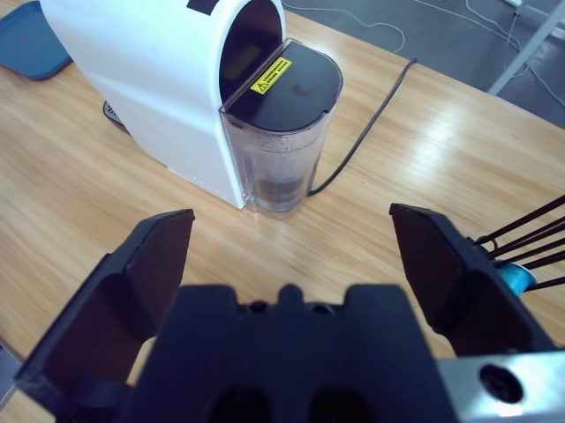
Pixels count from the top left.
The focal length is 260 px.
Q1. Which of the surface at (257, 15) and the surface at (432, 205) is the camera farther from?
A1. The surface at (432, 205).

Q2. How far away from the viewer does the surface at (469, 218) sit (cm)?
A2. 36.1 cm.

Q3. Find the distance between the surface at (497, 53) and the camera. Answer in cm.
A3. 175.6 cm.

